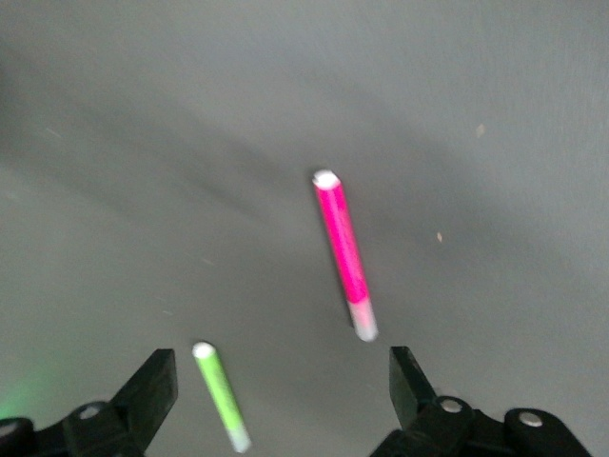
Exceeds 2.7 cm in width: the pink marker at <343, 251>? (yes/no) no
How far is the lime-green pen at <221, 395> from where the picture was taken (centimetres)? ~33.1 cm
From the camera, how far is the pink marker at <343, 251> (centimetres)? ~24.7 cm
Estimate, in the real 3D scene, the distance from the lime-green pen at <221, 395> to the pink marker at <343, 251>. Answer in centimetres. ~18.9 cm
